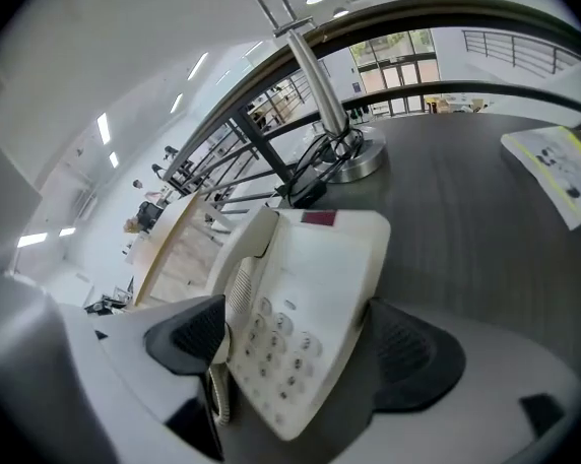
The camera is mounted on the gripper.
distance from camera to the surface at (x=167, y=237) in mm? 788
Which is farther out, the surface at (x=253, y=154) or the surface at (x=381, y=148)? surface at (x=253, y=154)
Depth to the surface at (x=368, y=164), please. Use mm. 225
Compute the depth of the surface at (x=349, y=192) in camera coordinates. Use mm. 240
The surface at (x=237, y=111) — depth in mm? 498
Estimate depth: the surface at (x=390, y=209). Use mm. 186
